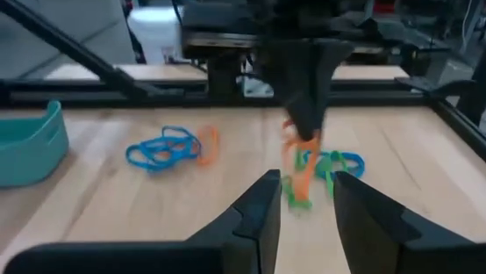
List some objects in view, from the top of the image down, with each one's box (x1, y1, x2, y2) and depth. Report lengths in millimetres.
teal plastic bin: [0, 101, 68, 188]; 299 mm
blue rope loop: [125, 126, 202, 172]; 381 mm
blue rope loop: [304, 151, 365, 180]; 357 mm
green rubber toy: [315, 151, 348, 198]; 351 mm

